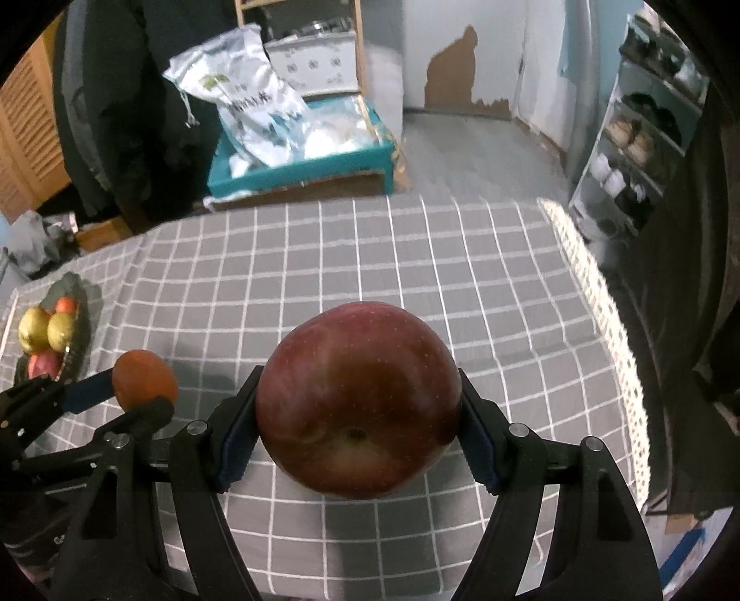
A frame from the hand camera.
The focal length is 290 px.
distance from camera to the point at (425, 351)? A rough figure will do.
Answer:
About 3in.
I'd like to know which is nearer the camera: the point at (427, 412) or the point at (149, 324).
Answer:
The point at (427, 412), I think.
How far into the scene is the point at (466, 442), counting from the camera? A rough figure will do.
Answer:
Looks like 3in.
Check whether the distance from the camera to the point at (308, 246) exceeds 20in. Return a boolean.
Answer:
False
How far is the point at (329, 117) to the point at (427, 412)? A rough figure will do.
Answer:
Looks like 21in.
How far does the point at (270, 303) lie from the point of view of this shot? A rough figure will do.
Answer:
The point at (270, 303) sits about 11in away.
